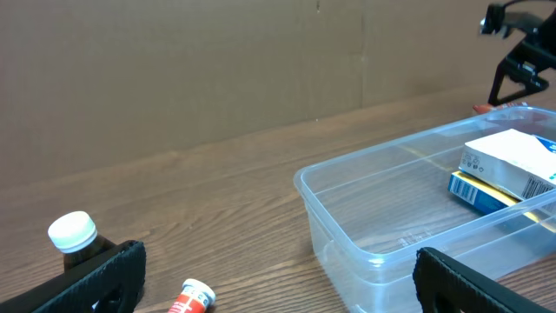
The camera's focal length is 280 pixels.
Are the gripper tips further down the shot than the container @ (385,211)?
yes

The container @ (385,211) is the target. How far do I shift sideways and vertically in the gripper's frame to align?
0.133 m right / 0.145 m down

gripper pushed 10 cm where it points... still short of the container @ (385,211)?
yes

